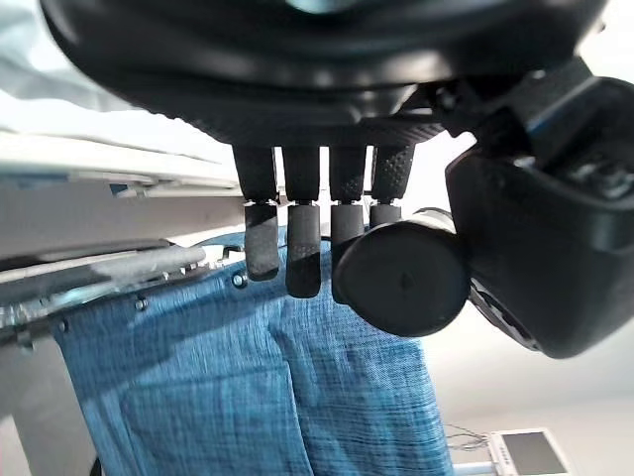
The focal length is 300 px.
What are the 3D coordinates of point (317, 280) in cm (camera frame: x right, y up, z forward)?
(-0.7, -1.4, 13.9)

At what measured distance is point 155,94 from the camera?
0.065m

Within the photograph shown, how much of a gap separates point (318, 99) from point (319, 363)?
0.889 ft

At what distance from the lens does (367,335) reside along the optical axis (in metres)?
0.283

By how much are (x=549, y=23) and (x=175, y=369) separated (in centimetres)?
39.1

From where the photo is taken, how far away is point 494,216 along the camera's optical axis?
72 mm

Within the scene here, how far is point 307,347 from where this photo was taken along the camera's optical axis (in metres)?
0.300

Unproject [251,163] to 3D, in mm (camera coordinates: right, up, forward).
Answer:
(-33, 35, 124)

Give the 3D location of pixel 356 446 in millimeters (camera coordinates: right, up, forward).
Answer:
(23, -189, 289)

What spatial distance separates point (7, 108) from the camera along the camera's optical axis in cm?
16.9

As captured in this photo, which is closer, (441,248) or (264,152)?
(441,248)

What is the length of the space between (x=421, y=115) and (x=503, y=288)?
5.2 cm

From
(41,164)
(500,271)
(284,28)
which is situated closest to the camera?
(284,28)

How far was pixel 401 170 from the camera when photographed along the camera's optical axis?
0.125 m

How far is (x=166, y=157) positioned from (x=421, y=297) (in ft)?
0.931

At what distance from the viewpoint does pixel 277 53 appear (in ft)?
0.184

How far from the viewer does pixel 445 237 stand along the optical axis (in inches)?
3.19

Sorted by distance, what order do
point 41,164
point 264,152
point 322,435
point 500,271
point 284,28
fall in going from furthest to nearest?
1. point 322,435
2. point 41,164
3. point 264,152
4. point 500,271
5. point 284,28

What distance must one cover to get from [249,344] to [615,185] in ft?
1.041

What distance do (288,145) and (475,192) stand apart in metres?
0.062

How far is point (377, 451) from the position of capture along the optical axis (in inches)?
11.09

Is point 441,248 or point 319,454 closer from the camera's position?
point 441,248

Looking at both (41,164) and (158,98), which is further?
(41,164)
